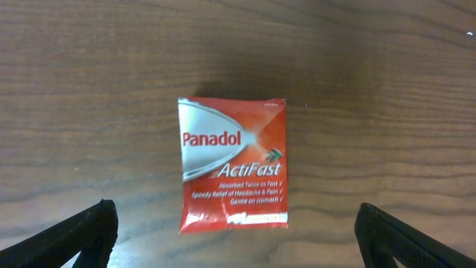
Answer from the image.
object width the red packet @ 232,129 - 6.6 centimetres
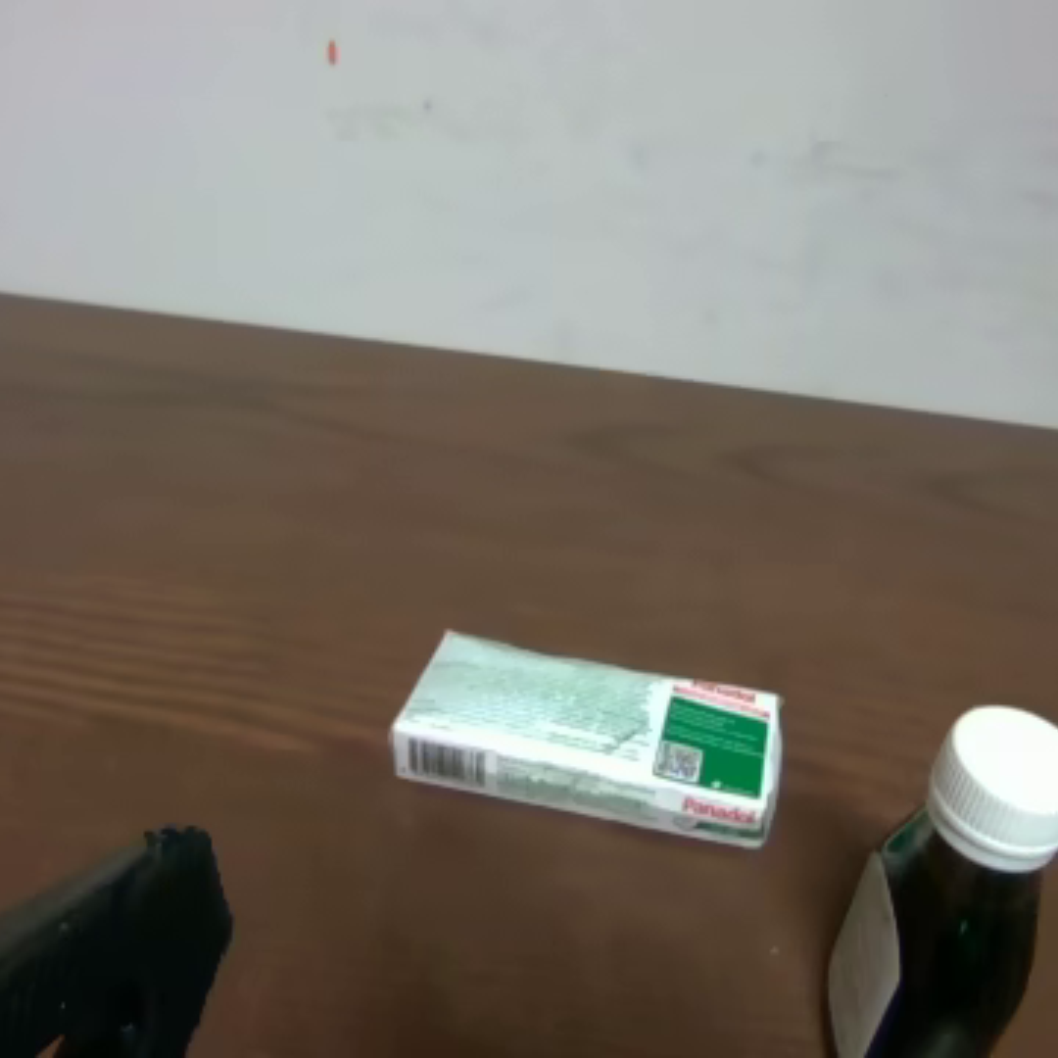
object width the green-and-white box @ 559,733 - 4.9 centimetres
